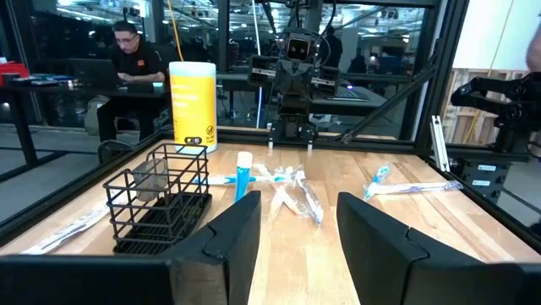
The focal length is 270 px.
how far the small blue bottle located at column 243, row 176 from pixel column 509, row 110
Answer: Roughly 72.6 centimetres.
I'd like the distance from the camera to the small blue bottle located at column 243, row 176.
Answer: Looks like 44.0 centimetres.
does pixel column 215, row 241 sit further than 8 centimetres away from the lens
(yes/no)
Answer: No
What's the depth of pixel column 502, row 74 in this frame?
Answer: Depth: 298.4 centimetres.
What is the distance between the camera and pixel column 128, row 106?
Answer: Maybe 243.8 centimetres.
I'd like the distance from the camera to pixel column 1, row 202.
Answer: 191.8 centimetres from the camera.
